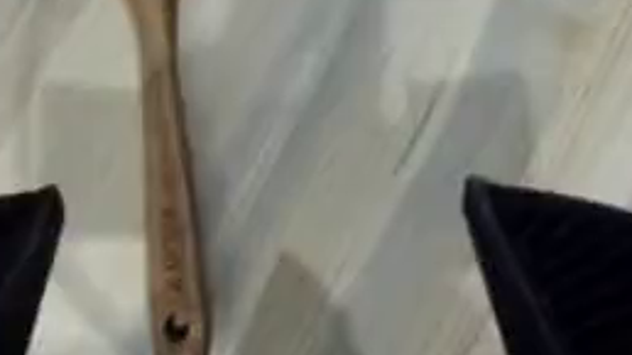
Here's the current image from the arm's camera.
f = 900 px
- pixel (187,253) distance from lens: 32.9 cm
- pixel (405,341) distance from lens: 35.3 cm
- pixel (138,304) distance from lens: 34.0 cm
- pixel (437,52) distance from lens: 35.6 cm
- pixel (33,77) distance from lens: 33.5 cm
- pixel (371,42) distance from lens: 35.2 cm
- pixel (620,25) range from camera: 36.5 cm
